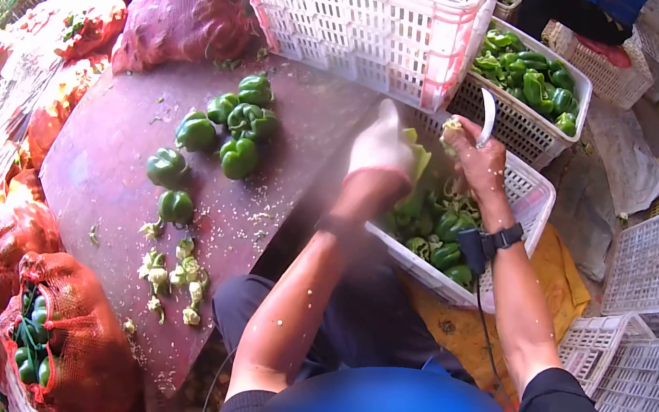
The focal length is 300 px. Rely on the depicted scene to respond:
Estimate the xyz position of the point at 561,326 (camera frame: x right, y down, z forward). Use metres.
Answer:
(0.705, 0.366, 0.642)

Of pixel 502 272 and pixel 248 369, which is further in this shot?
pixel 502 272

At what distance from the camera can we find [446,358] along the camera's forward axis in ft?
1.30

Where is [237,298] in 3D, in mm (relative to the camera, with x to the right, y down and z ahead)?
(-146, 142, 429)

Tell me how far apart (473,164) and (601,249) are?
824 mm

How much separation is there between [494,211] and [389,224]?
0.36 meters

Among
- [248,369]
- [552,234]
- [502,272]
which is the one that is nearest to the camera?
[248,369]

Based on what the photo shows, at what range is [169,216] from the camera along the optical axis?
556mm

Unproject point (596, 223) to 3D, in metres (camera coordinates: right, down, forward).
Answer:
(0.929, 0.051, 0.716)

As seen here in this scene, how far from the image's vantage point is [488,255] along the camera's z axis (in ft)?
1.21

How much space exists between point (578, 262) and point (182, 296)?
116.2 cm

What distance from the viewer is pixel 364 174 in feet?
1.15

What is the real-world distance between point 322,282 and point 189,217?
1.329 feet

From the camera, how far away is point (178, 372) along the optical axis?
51.6cm

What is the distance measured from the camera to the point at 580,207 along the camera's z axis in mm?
755

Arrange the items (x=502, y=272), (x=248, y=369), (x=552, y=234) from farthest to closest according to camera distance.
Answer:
(x=552, y=234) > (x=502, y=272) > (x=248, y=369)

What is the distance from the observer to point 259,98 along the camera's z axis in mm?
638

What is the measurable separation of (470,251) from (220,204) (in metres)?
0.49

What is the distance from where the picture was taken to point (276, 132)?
628 millimetres

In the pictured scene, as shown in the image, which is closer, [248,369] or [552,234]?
[248,369]

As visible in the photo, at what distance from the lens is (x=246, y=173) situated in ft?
1.90

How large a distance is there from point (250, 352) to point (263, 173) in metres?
0.40
